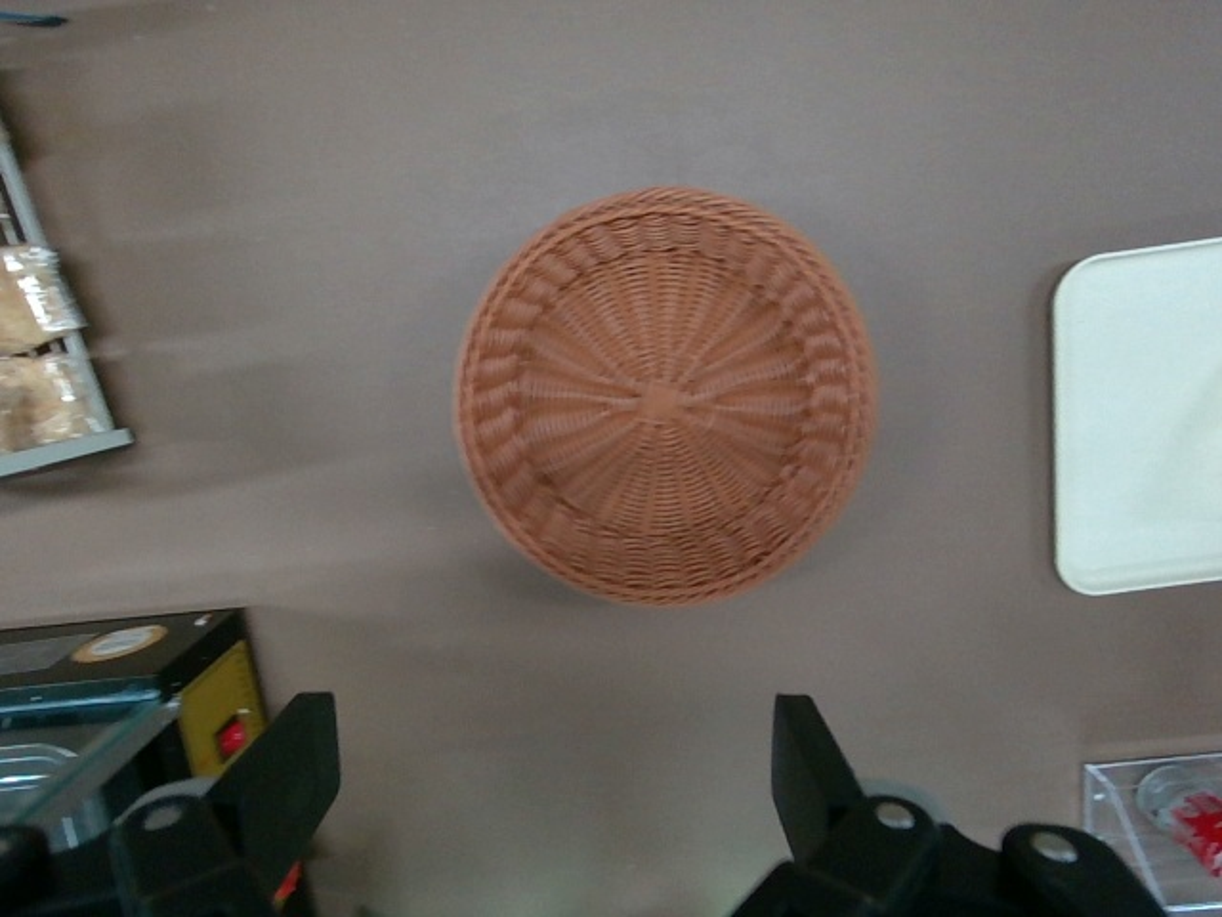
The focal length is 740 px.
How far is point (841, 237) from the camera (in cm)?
54.4
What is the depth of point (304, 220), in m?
0.55
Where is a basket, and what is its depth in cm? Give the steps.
Position in the image: (663, 409)
Edge pixels: (490, 513), (838, 281)
Span in pixels = √((838 − 490)² + (513 − 281)²) = 418 px
Physical span ≈ 29.0 cm
Distance from the camera = focal length × physical span / span in pixels = 740 × 29.0 / 418 = 51.3 cm
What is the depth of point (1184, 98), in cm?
51.9
